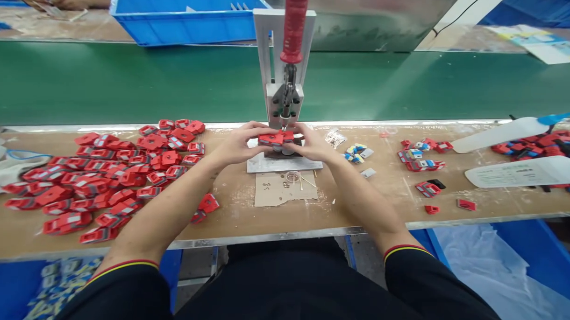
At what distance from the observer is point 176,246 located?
1.020 feet

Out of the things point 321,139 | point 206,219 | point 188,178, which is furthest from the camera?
point 206,219

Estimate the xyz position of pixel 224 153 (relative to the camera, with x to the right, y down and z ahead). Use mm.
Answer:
(-106, -16, 260)

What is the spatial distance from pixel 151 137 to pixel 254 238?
40.1 cm

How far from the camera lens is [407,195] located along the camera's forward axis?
0.39 meters

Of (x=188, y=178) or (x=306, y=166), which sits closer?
(x=188, y=178)

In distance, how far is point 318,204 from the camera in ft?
1.19

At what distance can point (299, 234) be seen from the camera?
0.34 metres

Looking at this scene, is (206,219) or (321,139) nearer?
(321,139)

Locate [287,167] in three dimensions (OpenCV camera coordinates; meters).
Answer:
(0.006, 0.027, 0.391)

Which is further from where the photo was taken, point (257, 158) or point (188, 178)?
point (257, 158)

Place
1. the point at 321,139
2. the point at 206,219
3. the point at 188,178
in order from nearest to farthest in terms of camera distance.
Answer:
the point at 188,178
the point at 321,139
the point at 206,219

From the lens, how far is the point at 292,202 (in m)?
0.36

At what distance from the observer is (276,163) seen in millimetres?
392

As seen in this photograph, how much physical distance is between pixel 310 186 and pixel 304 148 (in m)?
0.14

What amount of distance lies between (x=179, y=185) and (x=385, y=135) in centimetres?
57.0

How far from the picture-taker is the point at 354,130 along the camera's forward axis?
47.2cm

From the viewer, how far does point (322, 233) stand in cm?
33.6

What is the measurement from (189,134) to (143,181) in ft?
0.63

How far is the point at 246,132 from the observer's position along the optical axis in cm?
26.6

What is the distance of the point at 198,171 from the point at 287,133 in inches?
8.06

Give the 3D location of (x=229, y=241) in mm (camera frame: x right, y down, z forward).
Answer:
(-124, 242, 328)

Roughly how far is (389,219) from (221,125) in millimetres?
520
